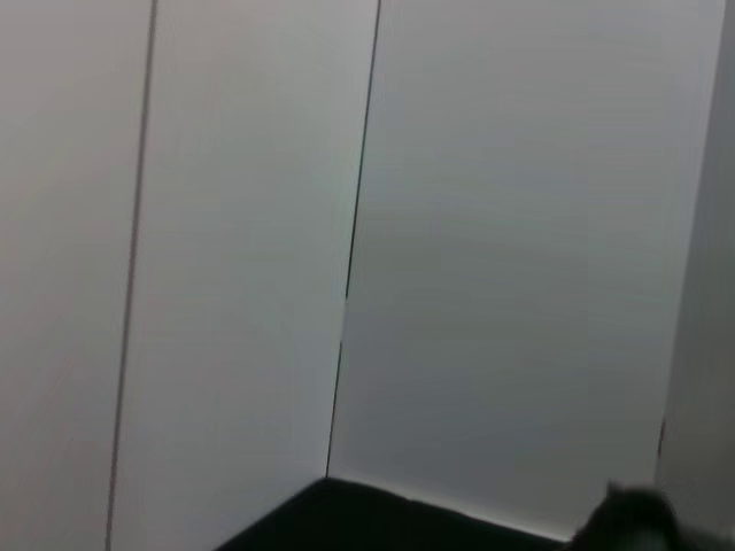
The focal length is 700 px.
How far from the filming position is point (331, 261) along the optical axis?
83.5 centimetres

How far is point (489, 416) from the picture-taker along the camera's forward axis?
84.3 centimetres

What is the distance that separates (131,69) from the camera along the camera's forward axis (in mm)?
507

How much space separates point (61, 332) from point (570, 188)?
56.6cm

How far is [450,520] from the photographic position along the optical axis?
82.6cm

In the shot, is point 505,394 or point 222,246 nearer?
point 222,246

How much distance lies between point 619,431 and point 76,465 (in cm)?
58.3

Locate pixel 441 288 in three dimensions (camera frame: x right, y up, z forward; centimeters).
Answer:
(9.9, -1.2, 85.0)

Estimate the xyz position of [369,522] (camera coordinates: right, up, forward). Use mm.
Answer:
(11, -277, 795)

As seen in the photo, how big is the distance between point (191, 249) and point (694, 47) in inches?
22.83

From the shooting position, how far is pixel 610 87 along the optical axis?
2.583 feet

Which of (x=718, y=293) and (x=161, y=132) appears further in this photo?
(x=718, y=293)

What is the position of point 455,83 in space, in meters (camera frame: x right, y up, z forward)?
(0.113, 0.232, 0.831)

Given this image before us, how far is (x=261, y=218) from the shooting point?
2.250ft

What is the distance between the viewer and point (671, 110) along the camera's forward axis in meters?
0.78

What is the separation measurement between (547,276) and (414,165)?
0.676 ft

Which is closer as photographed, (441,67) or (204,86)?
(204,86)

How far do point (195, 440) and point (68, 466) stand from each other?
0.478 ft

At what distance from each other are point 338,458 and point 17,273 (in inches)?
21.44

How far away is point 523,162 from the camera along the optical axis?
81.6 cm

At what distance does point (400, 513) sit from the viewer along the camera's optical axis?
82.5 cm
